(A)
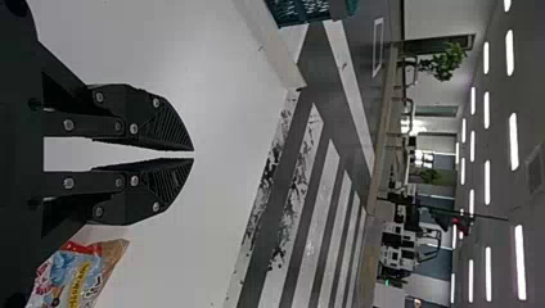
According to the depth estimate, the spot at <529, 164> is 4.22 m from the camera.
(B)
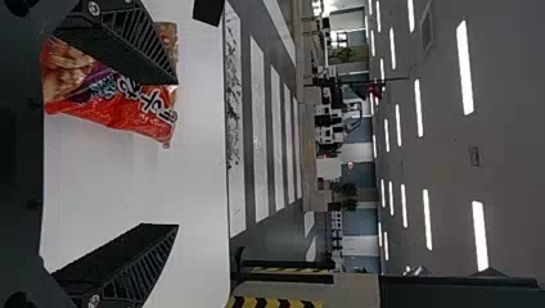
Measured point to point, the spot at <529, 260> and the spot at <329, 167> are 6.33 m apart.
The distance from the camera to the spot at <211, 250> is 0.58 m.
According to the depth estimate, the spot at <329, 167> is 8.89 m from the camera.
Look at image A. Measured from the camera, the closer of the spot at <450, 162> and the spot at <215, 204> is the spot at <215, 204>.
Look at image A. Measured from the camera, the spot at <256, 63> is 0.58 m away.
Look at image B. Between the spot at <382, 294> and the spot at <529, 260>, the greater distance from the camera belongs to the spot at <529, 260>.
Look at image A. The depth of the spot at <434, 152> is 9.44 m.
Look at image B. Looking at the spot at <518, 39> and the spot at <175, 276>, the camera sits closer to the spot at <175, 276>.
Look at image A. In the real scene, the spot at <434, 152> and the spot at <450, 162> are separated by 0.60 m, point to point.
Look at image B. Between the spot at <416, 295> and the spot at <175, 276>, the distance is 1.36 m.
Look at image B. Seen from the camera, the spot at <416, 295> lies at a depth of 1.38 m.
